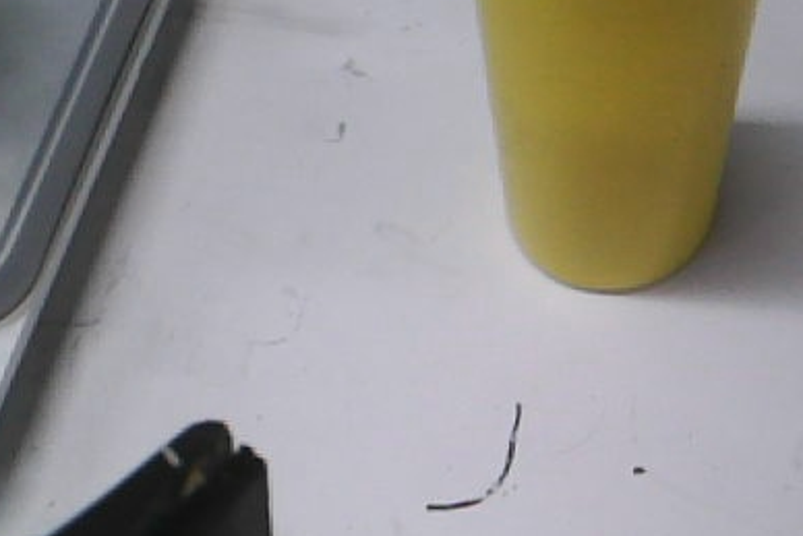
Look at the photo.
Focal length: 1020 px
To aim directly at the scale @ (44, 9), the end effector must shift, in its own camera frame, up.
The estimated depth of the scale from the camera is 31.3 cm.
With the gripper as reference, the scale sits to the left.
